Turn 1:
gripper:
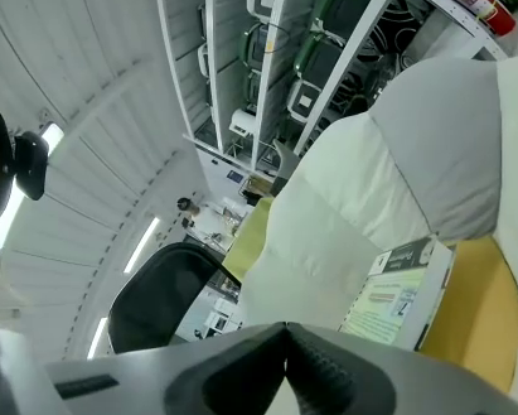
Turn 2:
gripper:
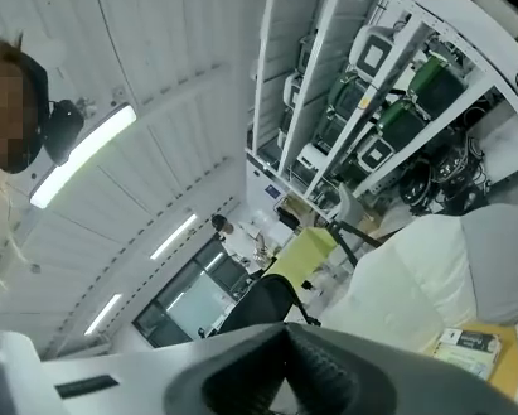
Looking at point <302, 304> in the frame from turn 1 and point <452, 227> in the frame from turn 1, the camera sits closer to point <452, 227> in the frame from turn 1.
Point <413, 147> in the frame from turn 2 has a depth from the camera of 944 millimeters.
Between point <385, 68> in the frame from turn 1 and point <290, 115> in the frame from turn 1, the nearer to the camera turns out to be point <385, 68> in the frame from turn 1.
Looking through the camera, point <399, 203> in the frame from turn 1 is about 319 millimeters away.
